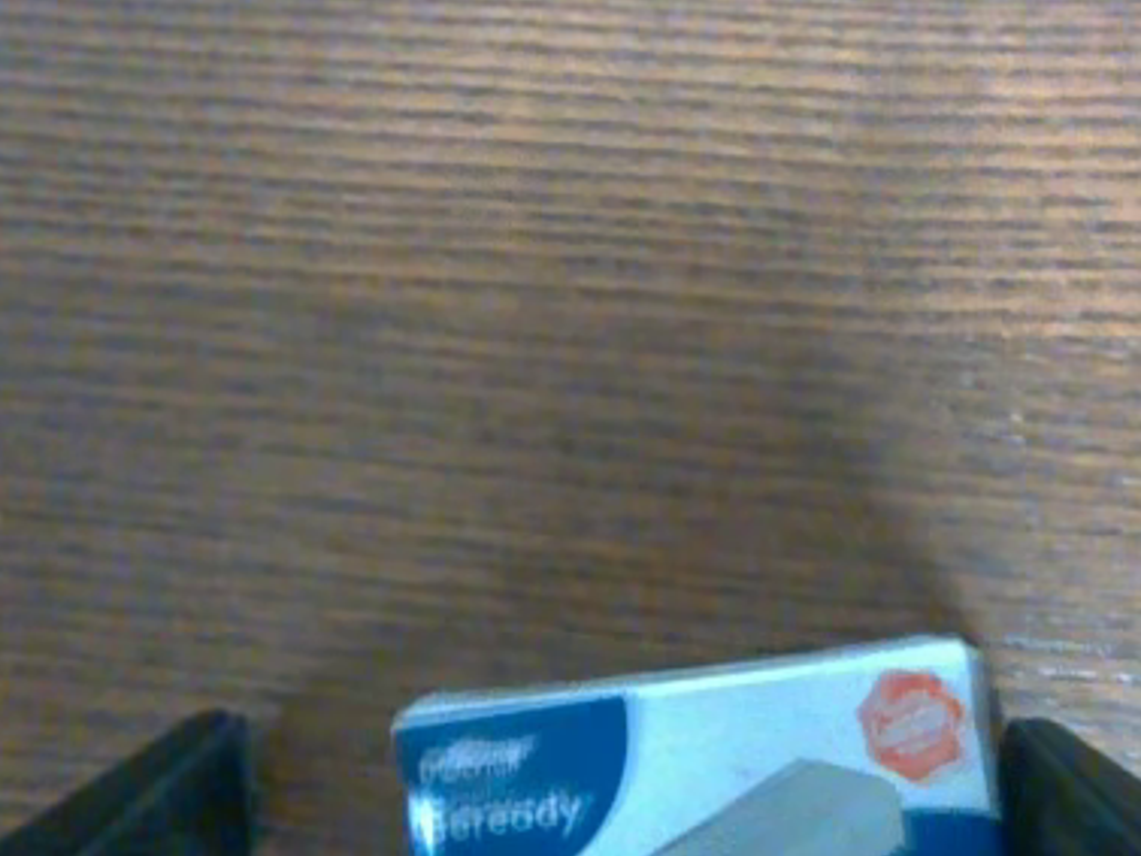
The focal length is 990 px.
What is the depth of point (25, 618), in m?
0.101
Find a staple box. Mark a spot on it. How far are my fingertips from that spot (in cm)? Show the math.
Where the fingertips would meet: at (627, 760), depth: about 9.5 cm
Staple box: at (743, 806), depth: about 8.2 cm
Ahead = object depth - fingertip depth = 8.2 - 9.5 = -1.3 cm
Right of the fingertips: about 1.0 cm
Down from the fingertips: about -0.1 cm
Total distance = sqrt(ahead^2 + right^2 + down^2) = sqrt((-1.3)^2 + 1.0^2 + (-0.1)^2) = 1.6 cm
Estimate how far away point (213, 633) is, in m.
0.101
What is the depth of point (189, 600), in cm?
10.1
